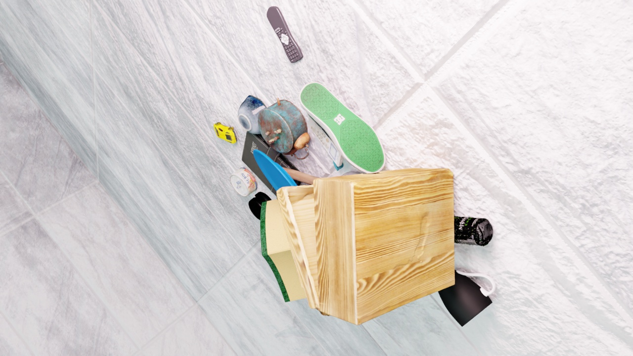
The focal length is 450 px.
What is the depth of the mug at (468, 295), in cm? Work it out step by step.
Opposite edges: (456, 270), (486, 307)
Real size ≈ 10.1 cm
Size in pixels = √((486 - 456)² + (307 - 270)²) = 48 px
Distance from the camera = focal length × real size / size in pixels = 450 × 10.1 / 48 = 94.7 cm
